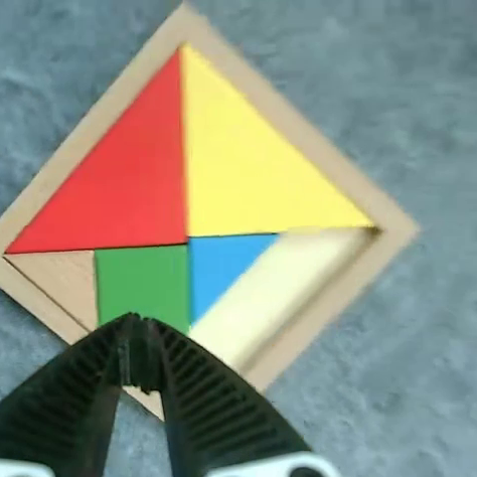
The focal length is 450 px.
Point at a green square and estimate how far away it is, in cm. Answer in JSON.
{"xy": [142, 281], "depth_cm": 17.2}
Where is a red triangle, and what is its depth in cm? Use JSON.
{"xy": [125, 186], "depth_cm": 16.7}
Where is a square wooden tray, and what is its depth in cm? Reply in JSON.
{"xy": [285, 121], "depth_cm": 16.3}
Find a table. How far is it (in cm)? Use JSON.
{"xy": [402, 59], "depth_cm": 16.9}
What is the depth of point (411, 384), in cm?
18.7
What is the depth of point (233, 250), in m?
0.170
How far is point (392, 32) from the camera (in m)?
0.168
